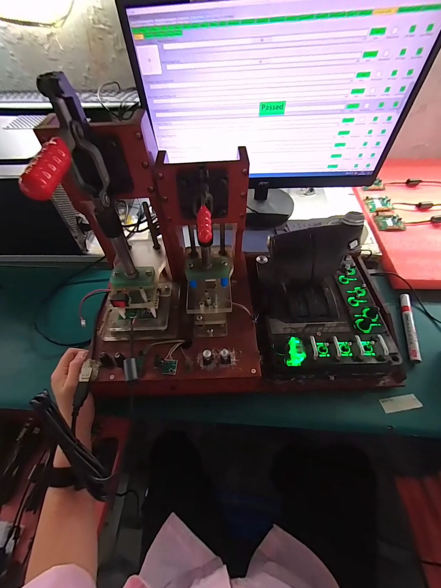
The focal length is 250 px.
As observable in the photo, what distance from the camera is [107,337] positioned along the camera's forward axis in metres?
0.371

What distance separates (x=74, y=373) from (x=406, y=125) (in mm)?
999

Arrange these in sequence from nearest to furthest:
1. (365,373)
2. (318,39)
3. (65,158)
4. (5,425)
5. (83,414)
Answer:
(65,158) < (83,414) < (365,373) < (318,39) < (5,425)

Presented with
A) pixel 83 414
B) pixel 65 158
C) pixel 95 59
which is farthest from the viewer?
pixel 95 59

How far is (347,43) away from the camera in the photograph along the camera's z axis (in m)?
0.417

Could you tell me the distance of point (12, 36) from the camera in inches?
23.95

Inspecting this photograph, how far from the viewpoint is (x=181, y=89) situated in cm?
47.4

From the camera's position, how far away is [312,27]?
1.336 feet

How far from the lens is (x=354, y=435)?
0.617m

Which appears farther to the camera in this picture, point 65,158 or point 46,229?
point 46,229

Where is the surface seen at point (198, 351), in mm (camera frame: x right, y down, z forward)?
(-33, 86, 360)

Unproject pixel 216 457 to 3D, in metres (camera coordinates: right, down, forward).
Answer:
(-0.011, 0.456, 0.665)

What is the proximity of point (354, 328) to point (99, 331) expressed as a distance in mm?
397

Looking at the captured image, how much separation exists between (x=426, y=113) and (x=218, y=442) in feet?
3.444

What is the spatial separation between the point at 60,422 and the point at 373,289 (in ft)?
1.691

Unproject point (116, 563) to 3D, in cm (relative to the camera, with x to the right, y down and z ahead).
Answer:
(-29.7, 77.3, 66.5)

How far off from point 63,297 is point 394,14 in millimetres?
730

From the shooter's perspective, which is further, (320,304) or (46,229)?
(46,229)

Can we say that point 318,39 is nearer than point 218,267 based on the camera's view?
No

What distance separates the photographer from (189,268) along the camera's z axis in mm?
349

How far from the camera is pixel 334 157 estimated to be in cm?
54.5

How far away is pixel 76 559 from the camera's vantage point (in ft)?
0.921

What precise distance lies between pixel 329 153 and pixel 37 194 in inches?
22.07
